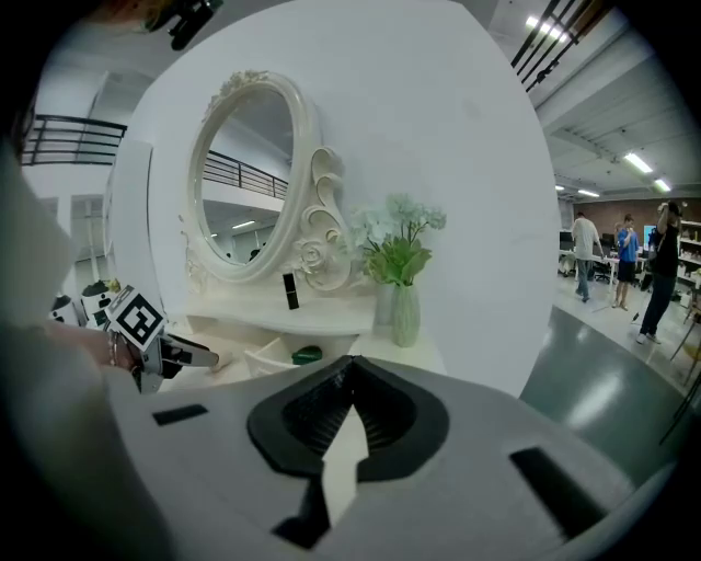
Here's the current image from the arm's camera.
Along the viewing direction, how far away is point x=449, y=203? No need to be exact. Answer in a sentence.
It's about 13 inches away.
Along the viewing direction, how far away is point x=469, y=241? No need to be exact. Answer in a sentence.
It's about 13 inches away.
Along the viewing direction, how far away is point x=447, y=307? No need to be exact. Answer in a sentence.
It's about 15 inches away.
Along the viewing direction, how far away is point x=460, y=173? No need to be exact. Answer in a sentence.
It's about 12 inches away.
